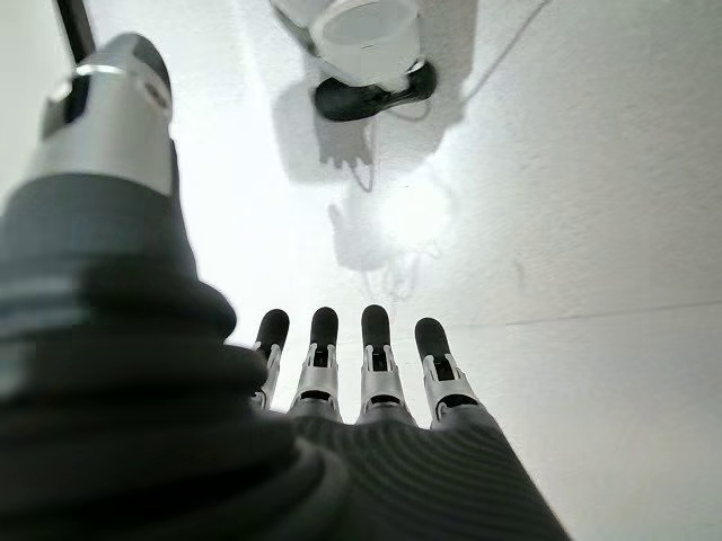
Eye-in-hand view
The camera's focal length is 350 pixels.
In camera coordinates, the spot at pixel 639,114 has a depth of 20.4 in.
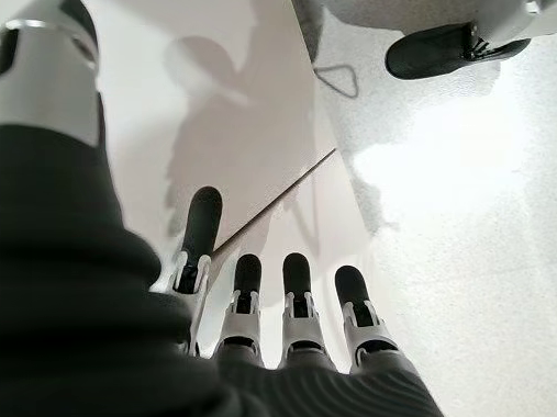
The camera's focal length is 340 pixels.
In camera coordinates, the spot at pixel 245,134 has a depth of 9.2 in.
